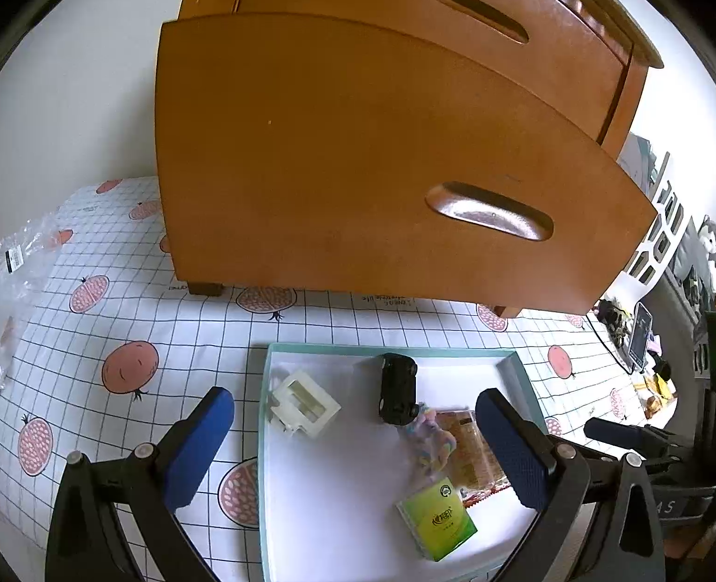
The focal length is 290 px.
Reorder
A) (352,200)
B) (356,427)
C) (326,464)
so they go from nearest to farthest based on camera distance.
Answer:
(352,200)
(326,464)
(356,427)

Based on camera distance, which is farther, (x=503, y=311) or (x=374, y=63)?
(x=503, y=311)

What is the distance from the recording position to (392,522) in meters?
0.180

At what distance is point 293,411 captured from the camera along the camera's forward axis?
8.36 inches

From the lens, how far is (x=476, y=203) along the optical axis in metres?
0.144

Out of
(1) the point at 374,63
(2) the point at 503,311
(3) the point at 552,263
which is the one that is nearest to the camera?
(1) the point at 374,63

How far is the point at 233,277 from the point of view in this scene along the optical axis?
160mm

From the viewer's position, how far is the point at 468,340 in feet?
1.168

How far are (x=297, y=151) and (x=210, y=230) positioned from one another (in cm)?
6.2

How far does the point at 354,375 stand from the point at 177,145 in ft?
0.805

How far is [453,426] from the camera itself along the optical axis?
0.237m

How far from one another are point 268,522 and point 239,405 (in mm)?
109

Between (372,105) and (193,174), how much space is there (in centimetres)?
8.7

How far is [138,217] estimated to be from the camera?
0.380m

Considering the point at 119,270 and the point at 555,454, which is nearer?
the point at 555,454

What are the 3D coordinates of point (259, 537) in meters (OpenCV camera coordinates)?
(-0.068, 0.170, 0.135)

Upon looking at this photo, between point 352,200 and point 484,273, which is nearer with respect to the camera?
point 352,200

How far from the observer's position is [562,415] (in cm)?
29.6

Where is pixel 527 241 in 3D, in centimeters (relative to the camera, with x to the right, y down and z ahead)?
(11.3, -3.4, 16.6)

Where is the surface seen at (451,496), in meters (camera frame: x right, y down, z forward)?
(0.079, 0.170, 0.185)

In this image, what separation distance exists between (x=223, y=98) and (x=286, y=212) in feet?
0.215

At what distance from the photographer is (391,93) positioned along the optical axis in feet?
0.327

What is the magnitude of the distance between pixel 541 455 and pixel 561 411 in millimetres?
358
